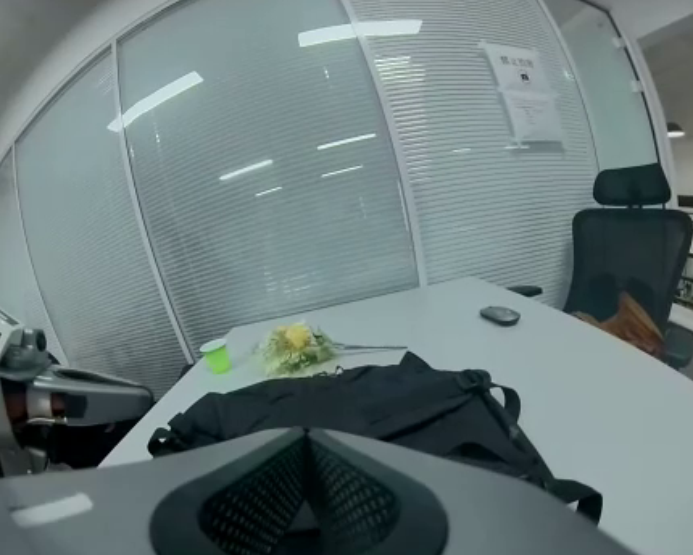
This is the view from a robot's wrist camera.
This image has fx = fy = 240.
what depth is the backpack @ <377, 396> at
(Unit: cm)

29.0 centimetres

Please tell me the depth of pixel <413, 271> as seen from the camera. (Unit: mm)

956 millimetres

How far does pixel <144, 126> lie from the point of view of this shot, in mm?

781 millimetres

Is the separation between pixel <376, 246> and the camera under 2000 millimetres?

Yes

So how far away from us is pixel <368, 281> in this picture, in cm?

95.3 centimetres

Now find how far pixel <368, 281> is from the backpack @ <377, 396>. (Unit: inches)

26.7 inches

